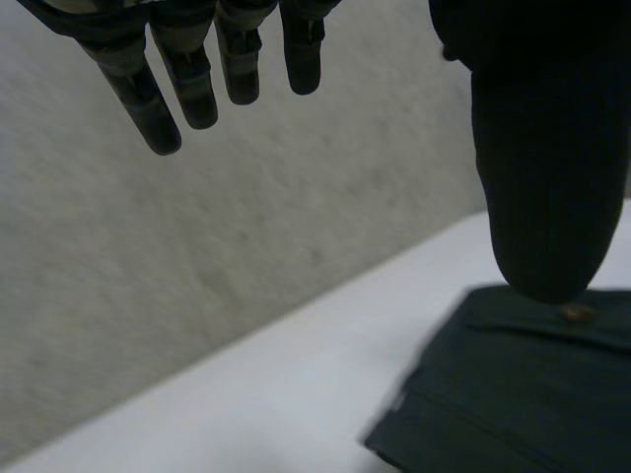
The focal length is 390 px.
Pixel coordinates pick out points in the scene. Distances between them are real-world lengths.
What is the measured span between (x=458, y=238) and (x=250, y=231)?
1.372 ft

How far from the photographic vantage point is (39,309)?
0.475 m

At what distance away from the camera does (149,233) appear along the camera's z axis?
0.542 m

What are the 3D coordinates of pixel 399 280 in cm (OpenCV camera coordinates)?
(14.2, 6.9, 66.2)

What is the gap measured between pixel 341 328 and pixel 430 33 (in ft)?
2.222

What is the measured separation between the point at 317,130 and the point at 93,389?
0.525 metres

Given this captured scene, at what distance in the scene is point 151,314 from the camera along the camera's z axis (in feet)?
1.780

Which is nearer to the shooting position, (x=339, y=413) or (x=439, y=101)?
(x=339, y=413)

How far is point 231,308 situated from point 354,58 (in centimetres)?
51.2

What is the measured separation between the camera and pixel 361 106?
0.739 metres

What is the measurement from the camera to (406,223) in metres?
0.797

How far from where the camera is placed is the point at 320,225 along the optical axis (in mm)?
689

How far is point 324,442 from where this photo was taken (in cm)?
36.1

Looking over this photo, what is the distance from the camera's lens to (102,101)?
1.684 feet

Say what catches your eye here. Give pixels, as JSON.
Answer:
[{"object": "shorts", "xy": [512, 404]}, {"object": "small button", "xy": [575, 313]}]

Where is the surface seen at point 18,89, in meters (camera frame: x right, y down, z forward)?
(-0.363, -0.183, 0.467)

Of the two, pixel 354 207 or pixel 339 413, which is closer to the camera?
pixel 339 413
